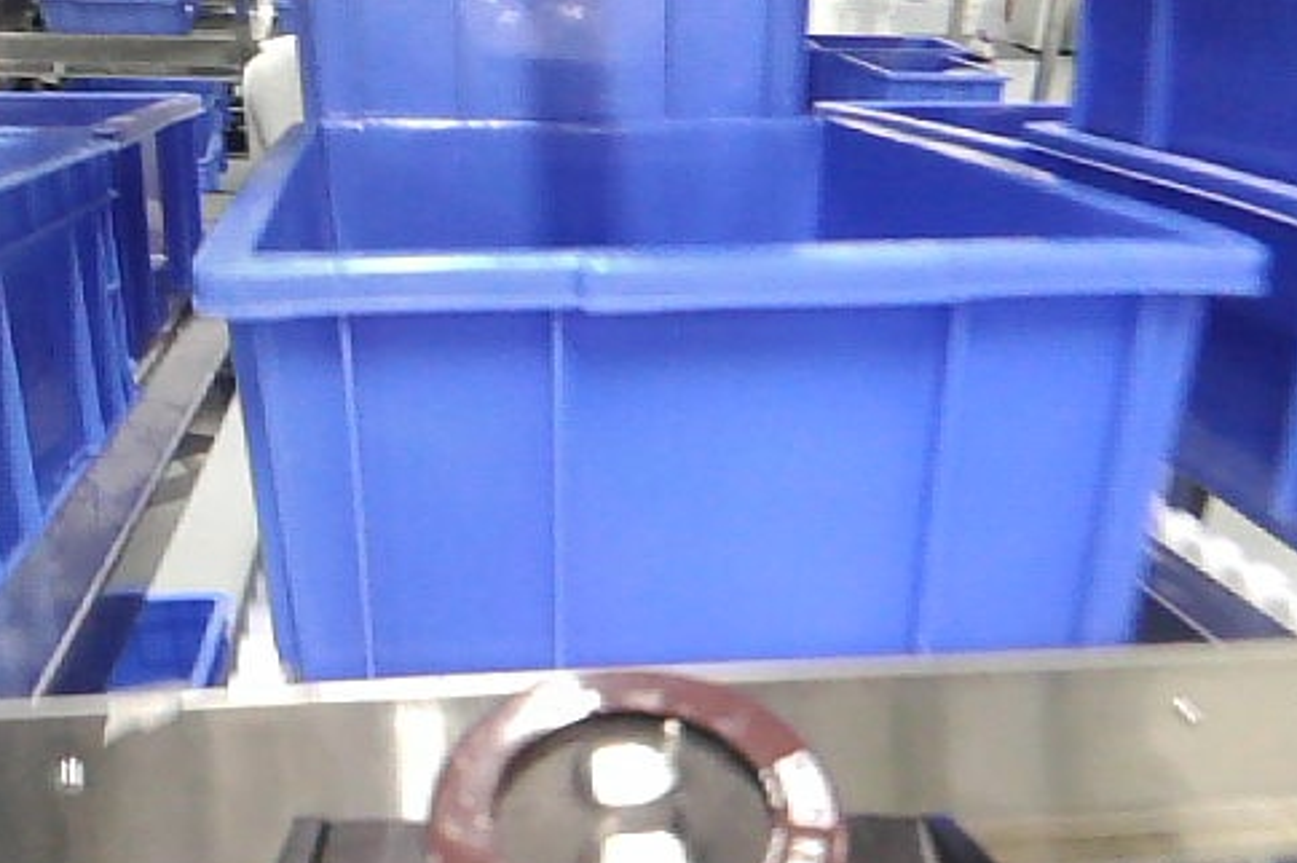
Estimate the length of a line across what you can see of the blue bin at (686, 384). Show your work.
Actual span ~ 32.6 cm
Opposite edges: (244, 404), (1189, 363)
Span in the image = sqrt((1189 - 244)**2 + (404 - 363)**2) = 946 px
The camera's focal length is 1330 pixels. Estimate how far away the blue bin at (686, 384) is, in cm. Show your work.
Distance from the camera = focal length * actual span / span in the image = 1330 * 32.6 / 946 = 45.8 cm
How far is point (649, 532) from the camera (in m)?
0.467
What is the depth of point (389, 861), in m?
0.099
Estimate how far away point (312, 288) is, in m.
0.397
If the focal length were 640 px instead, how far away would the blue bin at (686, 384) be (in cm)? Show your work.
Distance from the camera = focal length * actual span / span in the image = 640 * 32.6 / 946 = 22.1 cm
